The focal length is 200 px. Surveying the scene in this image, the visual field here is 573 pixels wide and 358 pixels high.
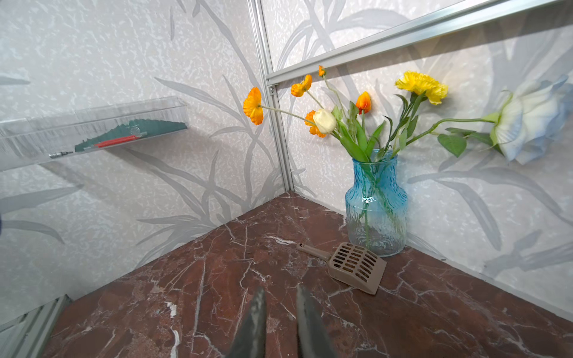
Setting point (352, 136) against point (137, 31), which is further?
point (137, 31)

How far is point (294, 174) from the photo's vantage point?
31.36 inches

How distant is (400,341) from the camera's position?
0.965 feet

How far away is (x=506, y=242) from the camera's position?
13.12 inches

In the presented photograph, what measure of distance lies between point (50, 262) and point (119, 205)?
0.191 m

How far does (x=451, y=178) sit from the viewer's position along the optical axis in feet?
1.210

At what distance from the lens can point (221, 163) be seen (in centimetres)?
68.6

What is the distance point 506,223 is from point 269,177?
63.0 centimetres

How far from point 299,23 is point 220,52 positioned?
25.2 centimetres

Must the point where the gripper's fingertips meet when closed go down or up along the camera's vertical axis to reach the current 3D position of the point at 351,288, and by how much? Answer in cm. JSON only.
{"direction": "down", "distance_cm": 14.1}

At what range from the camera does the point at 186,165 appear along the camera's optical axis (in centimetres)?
63.0

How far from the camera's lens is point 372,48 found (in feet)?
1.213

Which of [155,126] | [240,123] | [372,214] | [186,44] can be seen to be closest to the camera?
[372,214]

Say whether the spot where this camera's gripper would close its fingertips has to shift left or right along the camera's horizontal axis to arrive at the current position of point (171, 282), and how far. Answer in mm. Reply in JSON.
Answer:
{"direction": "left", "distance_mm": 267}

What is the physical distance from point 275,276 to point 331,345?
41.2 centimetres

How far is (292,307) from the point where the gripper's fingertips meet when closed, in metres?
0.327

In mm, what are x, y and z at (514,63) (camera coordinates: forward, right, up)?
(266, 311, 144)

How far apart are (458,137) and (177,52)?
2.179ft

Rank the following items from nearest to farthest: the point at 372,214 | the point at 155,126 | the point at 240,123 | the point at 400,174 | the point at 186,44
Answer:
the point at 372,214 < the point at 400,174 < the point at 155,126 < the point at 186,44 < the point at 240,123

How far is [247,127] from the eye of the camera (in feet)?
2.323

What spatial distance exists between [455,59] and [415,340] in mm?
399

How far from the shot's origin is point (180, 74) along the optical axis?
57.2 centimetres

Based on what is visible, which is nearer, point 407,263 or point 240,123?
point 407,263

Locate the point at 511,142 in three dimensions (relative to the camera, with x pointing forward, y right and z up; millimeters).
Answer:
(234, 270, 41)

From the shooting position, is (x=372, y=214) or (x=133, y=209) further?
(x=133, y=209)

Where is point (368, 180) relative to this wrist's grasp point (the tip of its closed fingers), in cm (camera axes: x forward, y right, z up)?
(30.5, 17.5, 4.9)

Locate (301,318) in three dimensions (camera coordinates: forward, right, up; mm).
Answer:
(81, 9, -52)
